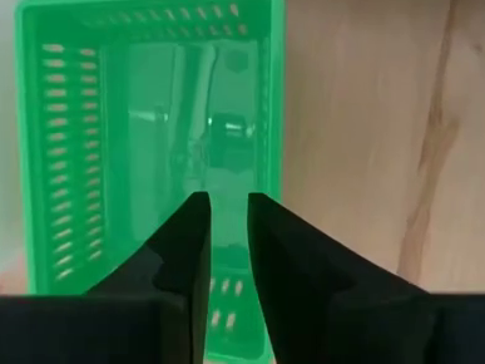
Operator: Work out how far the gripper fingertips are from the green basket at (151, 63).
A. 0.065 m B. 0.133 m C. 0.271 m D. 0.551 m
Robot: B
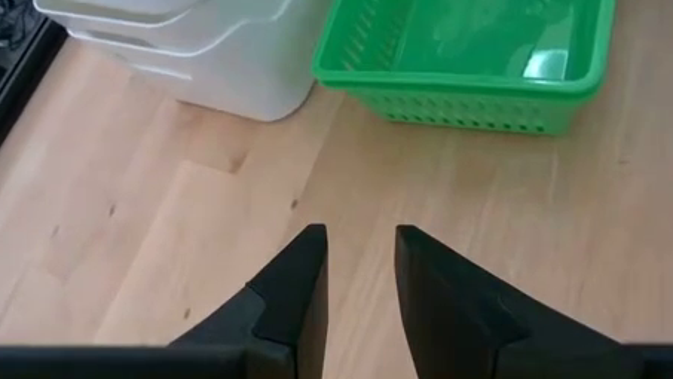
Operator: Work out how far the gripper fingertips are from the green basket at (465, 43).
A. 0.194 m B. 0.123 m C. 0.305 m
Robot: A
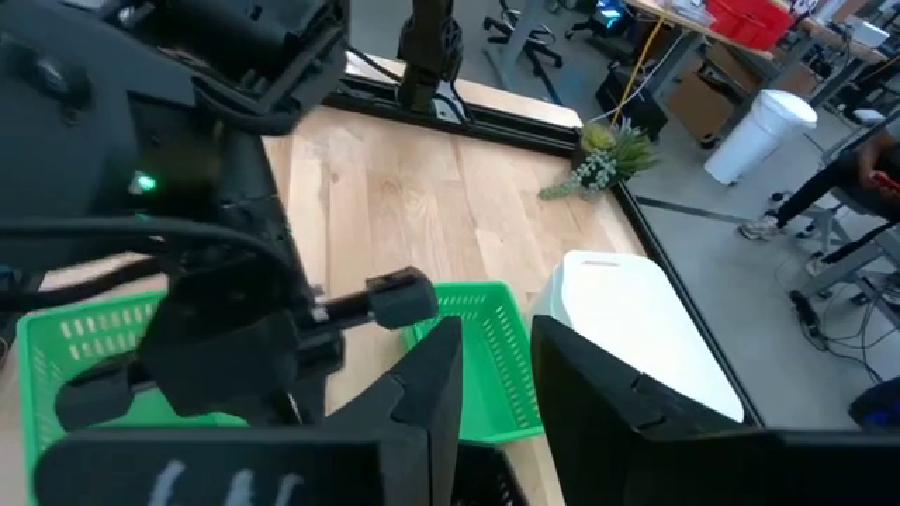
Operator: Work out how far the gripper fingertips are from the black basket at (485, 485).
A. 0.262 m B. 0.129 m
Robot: A
